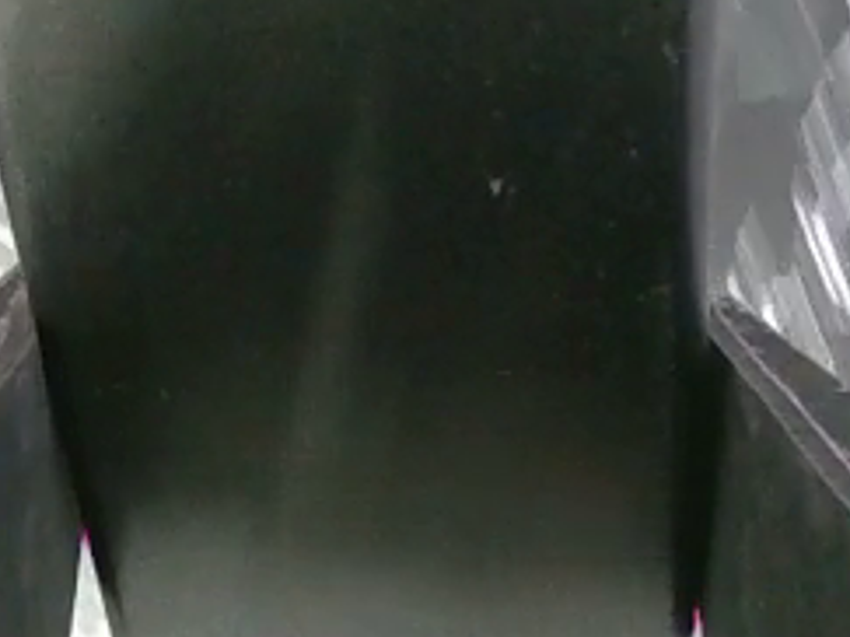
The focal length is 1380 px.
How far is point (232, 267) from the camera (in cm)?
11.5
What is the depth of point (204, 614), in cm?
13.4
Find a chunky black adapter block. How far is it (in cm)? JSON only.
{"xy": [341, 22], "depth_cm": 10.3}
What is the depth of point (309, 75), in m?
0.106
